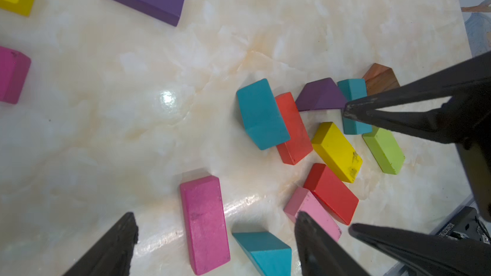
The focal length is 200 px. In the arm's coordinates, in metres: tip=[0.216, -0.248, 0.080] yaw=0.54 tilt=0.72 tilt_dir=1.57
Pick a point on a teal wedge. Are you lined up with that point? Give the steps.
Teal wedge: at (267, 255)
Going straight down, the gripper lands at: (186, 195)
Offset right in the image ≈ 0.059 m
Offset up in the image ≈ -0.042 m
Image right, in the arm's axes = (cos(yaw), sin(yaw)) = (cos(0.54), sin(0.54)) = (0.858, 0.514)
Image up, in the arm's axes = (-sin(yaw), cos(yaw)) = (-0.514, 0.858)
Move = offset right * image right + offset up * image up = 0.059 * (0.858, 0.514) + (-0.042) * (-0.514, 0.858) = (0.072, -0.006) m
New position = tip + move = (0.216, -0.248) + (0.072, -0.006) = (0.288, -0.254) m
Distance to move = sqrt(0.072^2 + (-0.006)^2) = 0.072 m
Lined up (within 0.02 m)? 0.072 >= 0.02, so no
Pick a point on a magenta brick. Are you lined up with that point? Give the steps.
Magenta brick: at (204, 224)
Going straight down, the gripper lands at: (186, 195)
Offset right in the image ≈ 0.015 m
Offset up in the image ≈ -0.020 m
Image right, in the arm's axes = (cos(yaw), sin(yaw)) = (cos(0.54), sin(0.54)) = (0.858, 0.514)
Image up, in the arm's axes = (-sin(yaw), cos(yaw)) = (-0.514, 0.858)
Move = offset right * image right + offset up * image up = 0.015 * (0.858, 0.514) + (-0.020) * (-0.514, 0.858) = (0.023, -0.009) m
New position = tip + move = (0.216, -0.248) + (0.023, -0.009) = (0.239, -0.257) m
Distance to move = sqrt(0.023^2 + (-0.009)^2) = 0.025 m
Lined up (within 0.02 m)? 0.025 >= 0.02, so no
